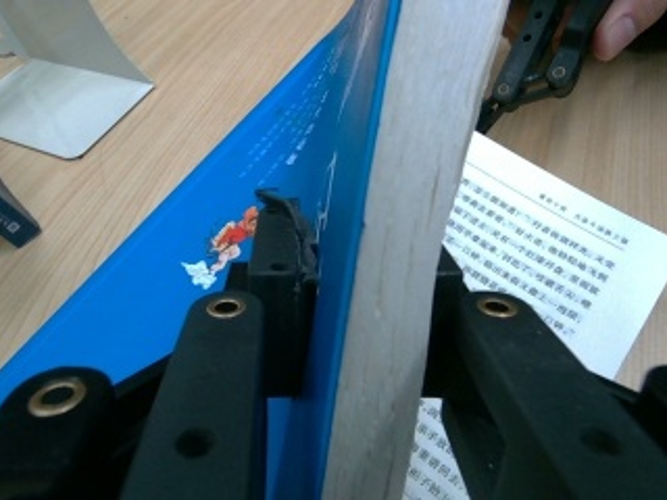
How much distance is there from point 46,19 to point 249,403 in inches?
14.57

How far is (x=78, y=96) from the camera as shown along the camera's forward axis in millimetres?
317

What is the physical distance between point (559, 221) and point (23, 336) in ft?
0.800

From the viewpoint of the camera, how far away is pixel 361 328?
7.0 centimetres

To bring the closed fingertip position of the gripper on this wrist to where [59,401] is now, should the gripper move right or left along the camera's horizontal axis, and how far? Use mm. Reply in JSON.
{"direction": "left", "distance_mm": 35}

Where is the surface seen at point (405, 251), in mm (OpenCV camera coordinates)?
(11, 0, 70)

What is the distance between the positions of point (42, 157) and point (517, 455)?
0.323 m

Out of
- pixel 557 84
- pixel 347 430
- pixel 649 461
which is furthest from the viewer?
pixel 557 84

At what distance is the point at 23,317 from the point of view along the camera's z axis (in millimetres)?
212

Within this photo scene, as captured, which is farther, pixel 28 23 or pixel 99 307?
pixel 28 23

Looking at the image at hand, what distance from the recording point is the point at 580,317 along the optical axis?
0.177 meters

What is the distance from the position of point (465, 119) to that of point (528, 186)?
132 mm

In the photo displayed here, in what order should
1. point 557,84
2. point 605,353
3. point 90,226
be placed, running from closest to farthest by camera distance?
1. point 605,353
2. point 557,84
3. point 90,226

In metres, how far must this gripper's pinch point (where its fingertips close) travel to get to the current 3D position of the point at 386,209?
0.039

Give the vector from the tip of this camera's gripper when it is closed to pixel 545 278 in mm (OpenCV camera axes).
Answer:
(84, 16, 72)

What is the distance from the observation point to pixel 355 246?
70 millimetres

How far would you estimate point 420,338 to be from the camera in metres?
0.072

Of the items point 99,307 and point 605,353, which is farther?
point 99,307

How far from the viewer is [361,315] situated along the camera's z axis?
0.070 metres

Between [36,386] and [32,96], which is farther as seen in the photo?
[32,96]

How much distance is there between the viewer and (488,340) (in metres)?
0.069

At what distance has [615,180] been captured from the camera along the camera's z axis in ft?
0.781

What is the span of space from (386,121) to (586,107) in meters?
0.255

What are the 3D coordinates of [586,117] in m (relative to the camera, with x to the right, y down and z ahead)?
(0.145, -0.076, 0.267)

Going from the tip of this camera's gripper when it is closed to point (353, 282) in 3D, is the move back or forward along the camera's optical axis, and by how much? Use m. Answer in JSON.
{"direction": "back", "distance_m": 0.037}

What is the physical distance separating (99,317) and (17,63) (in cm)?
28.5

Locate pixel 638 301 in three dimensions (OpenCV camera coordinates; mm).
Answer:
(114, 19, 175)
